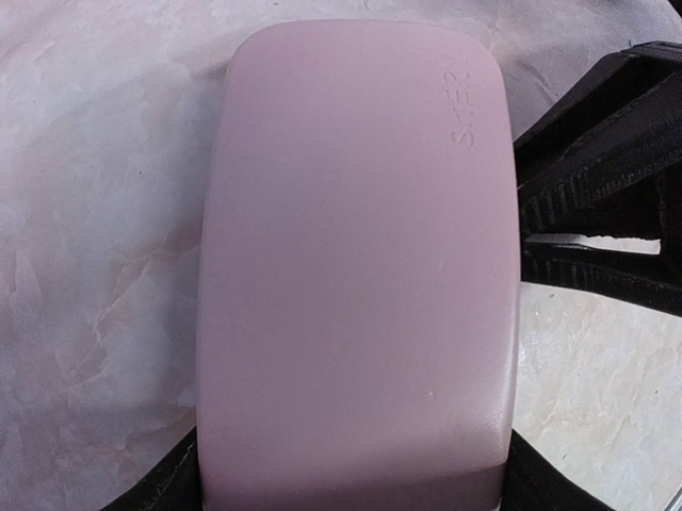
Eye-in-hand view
So how far away from us is the point at (74, 406) in this picture?

approx. 9.2 cm

Which is farther away in this picture, the point at (596, 157) or the point at (160, 202)?

the point at (160, 202)

Less than 5.7 cm between the lens and the point at (180, 82)?

no

I need to know if the point at (120, 385) is closer than 17 cm to the camera.

yes

From the camera, how far is the point at (653, 242)?

approx. 14.0 cm

From the camera, how far is the point at (529, 205)?

approx. 8.0 cm

